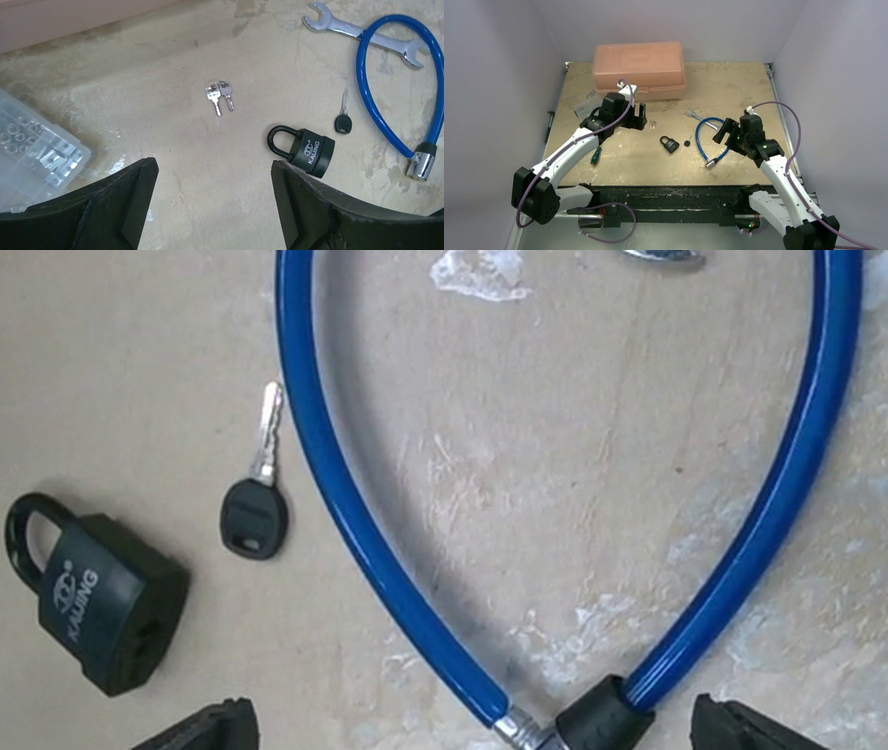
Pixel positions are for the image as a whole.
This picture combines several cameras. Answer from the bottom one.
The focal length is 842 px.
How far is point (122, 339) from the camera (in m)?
0.320
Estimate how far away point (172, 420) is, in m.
0.317
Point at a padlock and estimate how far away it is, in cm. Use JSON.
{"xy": [99, 592], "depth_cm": 31.0}
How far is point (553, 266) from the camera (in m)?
0.249
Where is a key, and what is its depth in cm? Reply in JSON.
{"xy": [259, 515], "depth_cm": 30.1}
